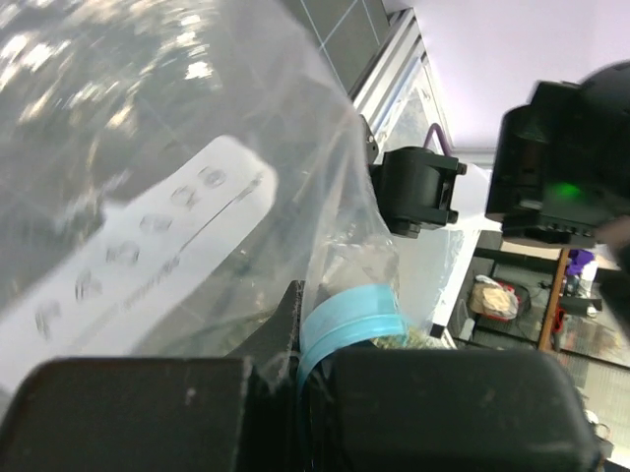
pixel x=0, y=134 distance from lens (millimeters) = 202
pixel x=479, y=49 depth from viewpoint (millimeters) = 570
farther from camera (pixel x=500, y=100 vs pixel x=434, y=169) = pixel x=500, y=100
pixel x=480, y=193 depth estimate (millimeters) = 364
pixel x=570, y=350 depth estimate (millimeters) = 2587
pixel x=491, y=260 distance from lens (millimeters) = 2904
